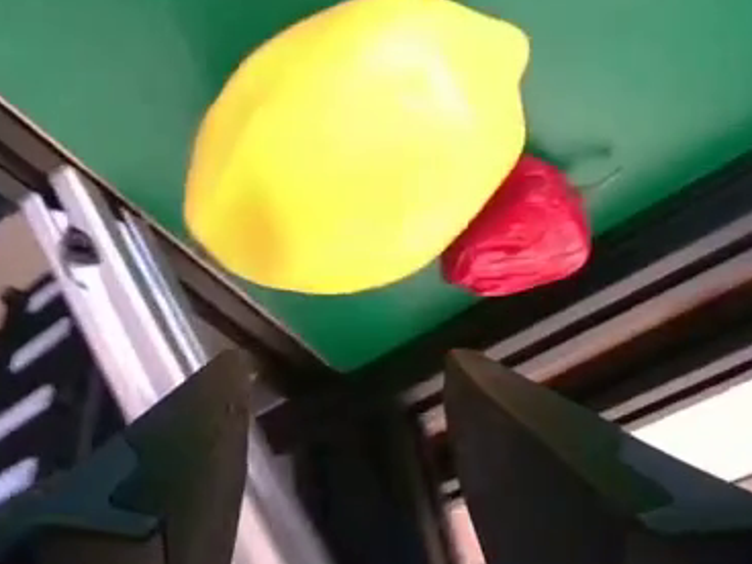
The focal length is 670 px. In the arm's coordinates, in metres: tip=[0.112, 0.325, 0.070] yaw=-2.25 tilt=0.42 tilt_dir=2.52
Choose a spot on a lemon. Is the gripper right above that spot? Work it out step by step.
Lemon: pixel (356, 137)
Spot straight below the gripper: (355, 252)
Offset right in the image ≈ 0.000 m
Offset up in the image ≈ 0.023 m
Image right, in the arm's axes = (cos(yaw), sin(yaw)) = (cos(-2.25), sin(-2.25)) = (-0.628, -0.778)
Image up, in the arm's axes = (-sin(yaw), cos(yaw)) = (0.778, -0.628)
Move = offset right · image right + offset up · image up = 0.000 · (-0.628, -0.778) + 0.023 · (0.778, -0.628) = (0.018, -0.014) m
New position = tip + move = (0.112, 0.325) + (0.018, -0.014) = (0.130, 0.311) m
Distance to move = √(0.018² + (-0.014)²) = 0.023 m
Lined up (within 0.02 m)? 0.023 ≥ 0.02, so no
